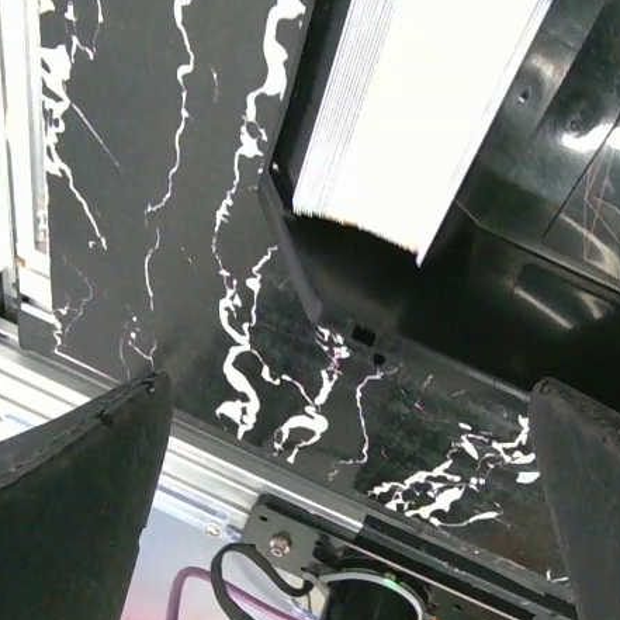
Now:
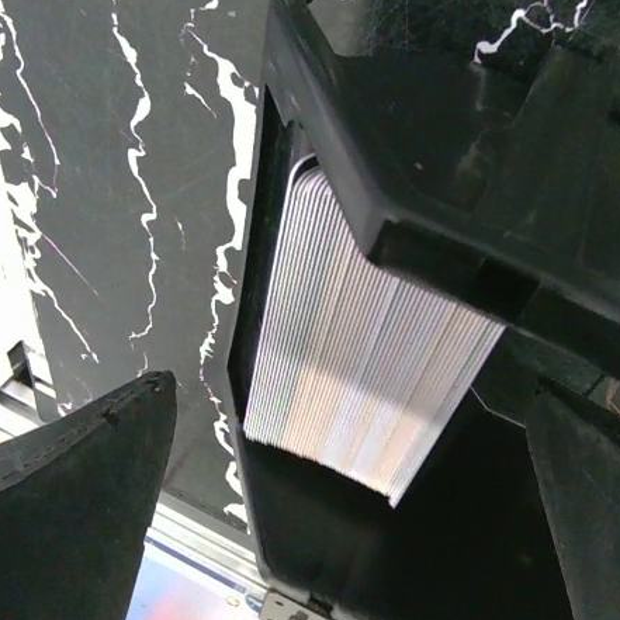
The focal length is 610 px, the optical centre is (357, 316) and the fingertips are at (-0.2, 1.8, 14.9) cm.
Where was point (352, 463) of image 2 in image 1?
[393, 214]
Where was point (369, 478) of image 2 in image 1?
[401, 237]
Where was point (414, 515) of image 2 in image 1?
[434, 287]
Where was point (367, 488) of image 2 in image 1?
[399, 248]
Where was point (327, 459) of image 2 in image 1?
[366, 221]
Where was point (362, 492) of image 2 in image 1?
[393, 256]
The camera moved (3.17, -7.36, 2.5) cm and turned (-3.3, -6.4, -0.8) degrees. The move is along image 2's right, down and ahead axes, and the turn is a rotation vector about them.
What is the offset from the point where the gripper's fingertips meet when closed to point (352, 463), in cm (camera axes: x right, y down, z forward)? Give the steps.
Same point in image 1: (393, 214)
Lens distortion: small
Without the rotation = (393, 214) rotated by (3.3, 6.4, 0.8) degrees = (465, 177)
Parallax in y = 177 − 463 = -286 px
Pixels from centre = 177 − 316 = -139 px
Depth = (focal length × move down − pixels from centre × move ahead) / parallax = (610 × (-7.36) − (-139) × 2.5) / (-286) = (-4489.6 − (-347.5)) / (-286) = -4142.1 / (-286) = 14.5 cm
Right of the camera = (x − centre x) × depth / focal length = (352 − 357) × 14.5 / 610 = -0.1 cm
Down from the camera = (y − centre y) × depth / focal length = (463 − 316) × 14.5 / 610 = 3.5 cm
Offset = (right, down, depth) − fingertips = (-0.1, 3.5, 14.5) − (-0.2, 1.8, 14.9) = (0.1, 1.7, -0.4) cm
Between the fingers? yes
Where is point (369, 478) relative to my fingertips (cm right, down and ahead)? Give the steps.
Same point in image 1: (401, 237)
Lens distortion: small
Without the rotation = (401, 237) rotated by (3.3, 6.4, 0.8) degrees = (472, 201)
Parallax in y = 201 − 478 = -277 px
Pixels from centre = 201 − 316 = -115 px
Depth = (focal length × move down − pixels from centre × move ahead) / parallax = (610 × (-7.36) − (-115) × 2.5) / (-277) = (-4489.6 − (-287.5)) / (-277) = -4202.1 / (-277) = 15.2 cm
Right of the camera = (x − centre x) × depth / focal length = (369 − 357) × 15.2 / 610 = 0.3 cm
Down from the camera = (y − centre y) × depth / focal length = (478 − 316) × 15.2 / 610 = 4.0 cm
Offset = (right, down, depth) − fingertips = (0.3, 4.0, 15.2) − (-0.2, 1.8, 14.9) = (0.5, 2.2, 0.3) cm
Between the fingers? maybe
